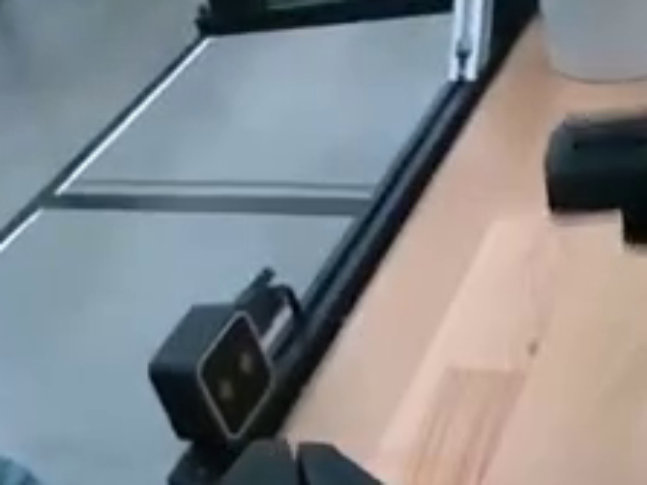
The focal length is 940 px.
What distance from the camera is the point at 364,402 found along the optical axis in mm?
413

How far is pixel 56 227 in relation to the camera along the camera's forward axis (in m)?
2.42

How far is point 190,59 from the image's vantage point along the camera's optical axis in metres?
3.15

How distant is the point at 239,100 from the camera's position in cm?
275.7

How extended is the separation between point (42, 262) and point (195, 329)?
201.5 centimetres

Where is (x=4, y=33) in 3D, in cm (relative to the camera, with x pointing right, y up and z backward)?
(-133.5, 86.8, -387.8)

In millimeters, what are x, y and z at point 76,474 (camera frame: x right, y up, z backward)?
(-442, -415, -1618)

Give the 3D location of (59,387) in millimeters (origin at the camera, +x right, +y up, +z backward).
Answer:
(-538, -294, -1850)

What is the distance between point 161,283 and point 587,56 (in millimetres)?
1587

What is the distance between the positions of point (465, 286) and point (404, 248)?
5.0cm

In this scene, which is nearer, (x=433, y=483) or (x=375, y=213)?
(x=433, y=483)

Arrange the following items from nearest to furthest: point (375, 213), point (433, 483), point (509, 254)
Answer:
point (433, 483) → point (509, 254) → point (375, 213)

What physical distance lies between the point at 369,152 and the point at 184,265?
1.759ft

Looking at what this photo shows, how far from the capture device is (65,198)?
2.55 meters

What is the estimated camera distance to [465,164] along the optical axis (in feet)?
1.82

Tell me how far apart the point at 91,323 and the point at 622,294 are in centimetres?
171.5

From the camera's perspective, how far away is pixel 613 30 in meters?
0.57

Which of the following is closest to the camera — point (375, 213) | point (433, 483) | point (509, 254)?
point (433, 483)

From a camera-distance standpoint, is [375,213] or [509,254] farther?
[375,213]

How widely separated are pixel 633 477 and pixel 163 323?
5.454 ft

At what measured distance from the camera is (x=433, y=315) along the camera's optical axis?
45.1 centimetres

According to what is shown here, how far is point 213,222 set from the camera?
223.7 centimetres
